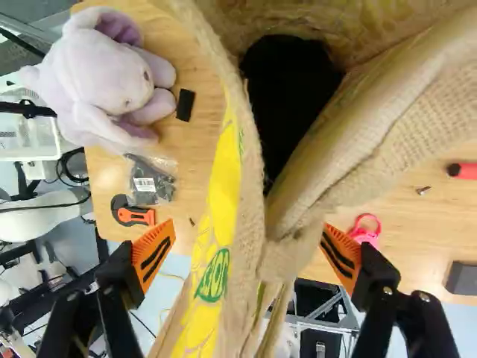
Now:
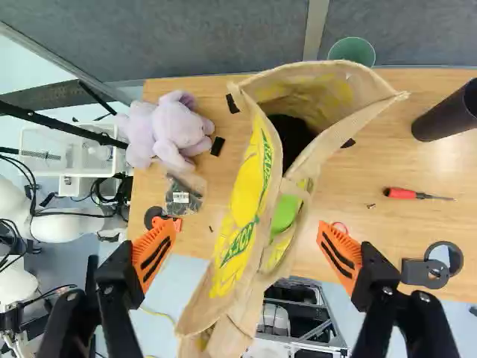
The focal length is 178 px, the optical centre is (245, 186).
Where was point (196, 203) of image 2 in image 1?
[168, 190]
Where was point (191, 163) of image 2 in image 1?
[148, 135]
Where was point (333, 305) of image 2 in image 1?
hidden
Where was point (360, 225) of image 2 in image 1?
[400, 217]
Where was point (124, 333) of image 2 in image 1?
on the gripper
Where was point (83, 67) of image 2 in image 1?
out of view
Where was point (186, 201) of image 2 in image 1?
[152, 188]
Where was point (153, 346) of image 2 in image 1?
[170, 301]
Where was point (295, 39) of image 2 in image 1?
out of view
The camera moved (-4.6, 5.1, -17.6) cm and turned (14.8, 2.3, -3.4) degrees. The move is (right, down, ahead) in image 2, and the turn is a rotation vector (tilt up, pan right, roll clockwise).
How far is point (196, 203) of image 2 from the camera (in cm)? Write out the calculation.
Match in image 1: (168, 190)
Lens distortion: small
Without the rotation = (168, 190) rotated by (-14.8, -2.3, 3.4) degrees = (155, 233)
Shift in x = 155 − 196 = -41 px
Pixels from centre = 155 − 245 = -90 px
Depth = (focal length × move right − pixels from centre × move ahead) ÷ shift = (178 × (-4.6) − (-90) × (-17.6)) ÷ (-41) = (-818.8 − 1584) ÷ (-41) = -2402.8 ÷ (-41) = 58.6 cm
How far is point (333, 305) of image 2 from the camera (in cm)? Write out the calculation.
Match in image 1: hidden, so can't triangulate
Depth ≈ 112.8 cm
